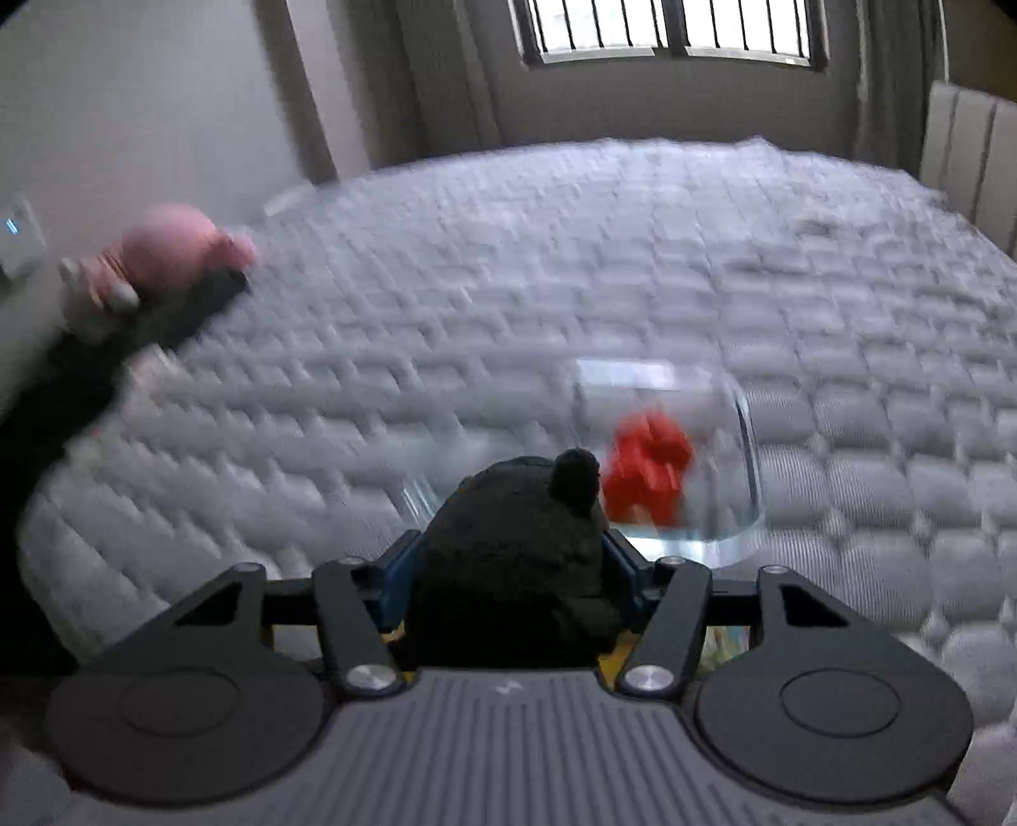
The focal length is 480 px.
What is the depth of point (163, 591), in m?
0.245
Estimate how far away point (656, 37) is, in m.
1.414
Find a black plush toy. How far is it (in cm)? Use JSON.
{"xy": [510, 577], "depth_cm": 10.5}
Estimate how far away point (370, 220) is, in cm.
71.3
